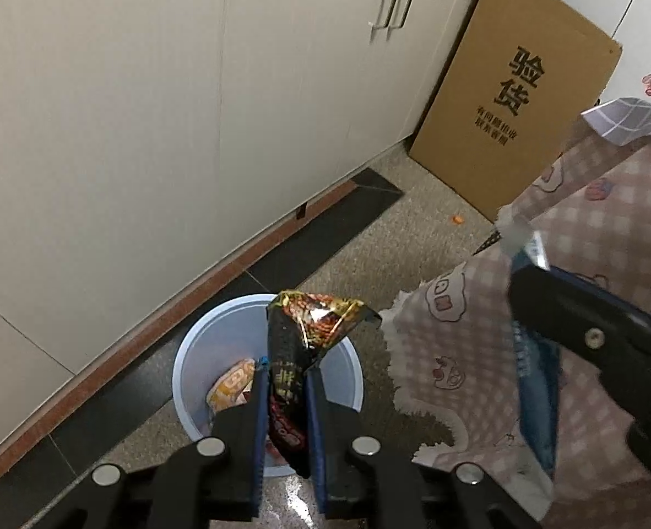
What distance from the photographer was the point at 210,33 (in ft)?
0.978

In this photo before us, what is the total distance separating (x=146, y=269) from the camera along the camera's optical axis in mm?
496

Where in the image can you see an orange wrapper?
(233, 384)

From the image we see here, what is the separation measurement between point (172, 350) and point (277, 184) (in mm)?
406

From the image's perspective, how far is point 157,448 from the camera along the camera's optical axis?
0.518 metres

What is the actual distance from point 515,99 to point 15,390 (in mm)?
1396

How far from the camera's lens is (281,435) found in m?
0.103

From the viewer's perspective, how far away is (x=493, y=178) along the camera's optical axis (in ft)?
3.449

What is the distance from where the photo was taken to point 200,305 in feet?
2.338

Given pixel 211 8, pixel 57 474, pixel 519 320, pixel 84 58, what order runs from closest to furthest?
pixel 519 320 < pixel 84 58 < pixel 211 8 < pixel 57 474

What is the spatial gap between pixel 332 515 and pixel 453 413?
45.3 cm

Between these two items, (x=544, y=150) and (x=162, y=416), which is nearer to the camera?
(x=162, y=416)

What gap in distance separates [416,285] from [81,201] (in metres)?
0.786

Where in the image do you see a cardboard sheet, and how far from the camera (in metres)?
[511,93], 0.838 metres

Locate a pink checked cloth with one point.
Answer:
[611, 257]

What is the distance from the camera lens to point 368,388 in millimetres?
695

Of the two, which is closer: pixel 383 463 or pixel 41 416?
pixel 383 463

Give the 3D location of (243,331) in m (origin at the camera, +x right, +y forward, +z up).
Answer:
(-0.127, 0.510, -0.104)

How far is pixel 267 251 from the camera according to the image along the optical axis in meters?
0.830

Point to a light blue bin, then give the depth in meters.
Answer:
(192,363), 0.430 meters

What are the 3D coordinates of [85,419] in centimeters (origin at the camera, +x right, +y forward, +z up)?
(-47.6, 50.1, -30.4)
